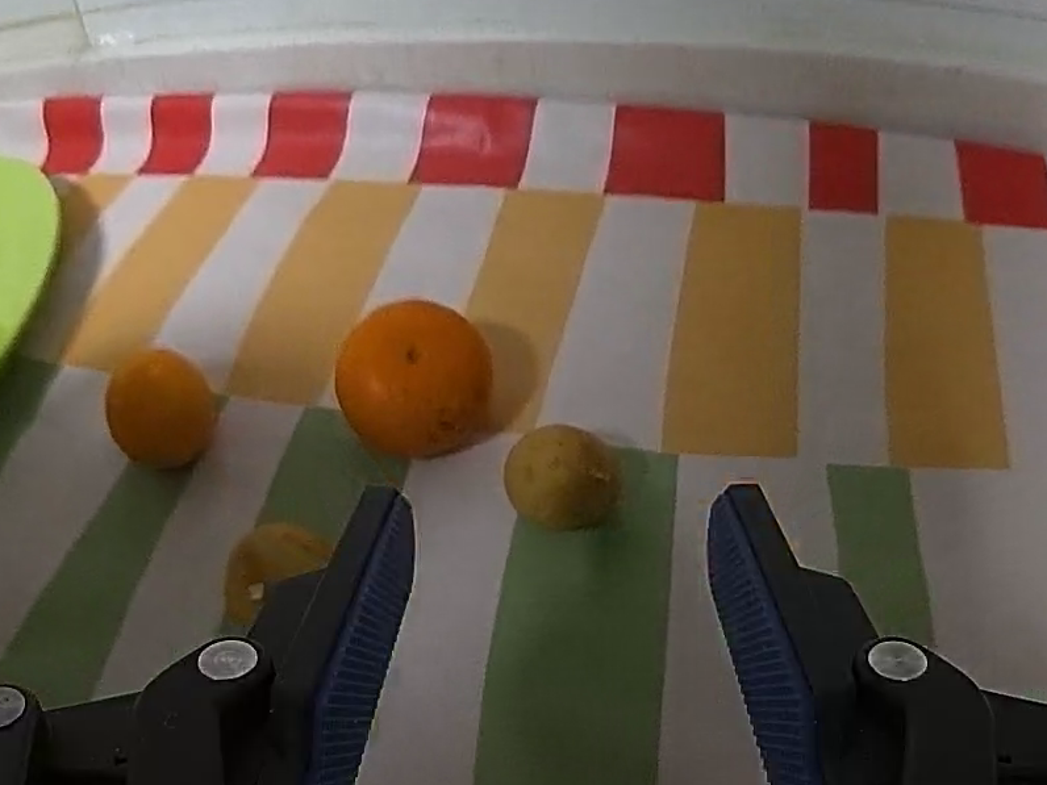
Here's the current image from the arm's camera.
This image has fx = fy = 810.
Let's figure out how wide the orange seen at (413, 366) is. Report lengths in inches.
1.6 inches

How wide must the gripper open to fit around the yellow-brown round fruit seen at (559, 477) (inches)?
1.1 inches

Is it the yellow-brown round fruit seen at (559, 477) or the striped cloth seen at (1026, 395) that's farther from the camera?
The striped cloth

